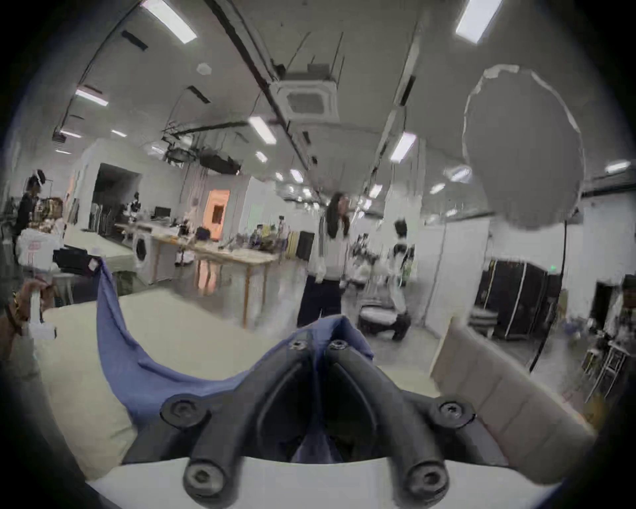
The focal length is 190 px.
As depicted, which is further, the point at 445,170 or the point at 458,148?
the point at 445,170

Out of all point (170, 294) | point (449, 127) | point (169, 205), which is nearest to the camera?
point (170, 294)

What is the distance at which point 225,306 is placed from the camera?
2285 mm

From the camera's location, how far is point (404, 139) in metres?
3.062

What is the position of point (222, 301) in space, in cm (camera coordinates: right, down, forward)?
(-137.9, 67.5, 244.1)

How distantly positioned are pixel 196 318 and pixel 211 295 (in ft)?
5.778

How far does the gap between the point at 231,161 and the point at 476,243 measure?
747.0cm

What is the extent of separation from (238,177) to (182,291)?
5.734 m

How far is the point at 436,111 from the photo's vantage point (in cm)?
321.1

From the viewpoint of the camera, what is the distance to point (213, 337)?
852 millimetres

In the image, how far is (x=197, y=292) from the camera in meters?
2.459

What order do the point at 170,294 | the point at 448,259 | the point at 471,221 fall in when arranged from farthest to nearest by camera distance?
the point at 448,259, the point at 471,221, the point at 170,294

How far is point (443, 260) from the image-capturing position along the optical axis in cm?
262.8

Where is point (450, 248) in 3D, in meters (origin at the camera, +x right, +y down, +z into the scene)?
(2.070, -0.099, 2.475)

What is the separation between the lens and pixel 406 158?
17.244 feet

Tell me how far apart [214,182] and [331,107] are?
20.119ft

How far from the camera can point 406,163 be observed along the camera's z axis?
528.3 cm

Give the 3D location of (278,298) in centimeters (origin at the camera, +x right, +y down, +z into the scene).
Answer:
(-67.8, 75.8, 312.8)

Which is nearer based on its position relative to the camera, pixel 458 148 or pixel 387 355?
pixel 387 355

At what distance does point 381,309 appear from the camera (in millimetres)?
2346

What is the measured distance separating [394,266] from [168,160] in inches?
331.65

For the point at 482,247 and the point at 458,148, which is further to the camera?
the point at 458,148

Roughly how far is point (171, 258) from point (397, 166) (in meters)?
6.495
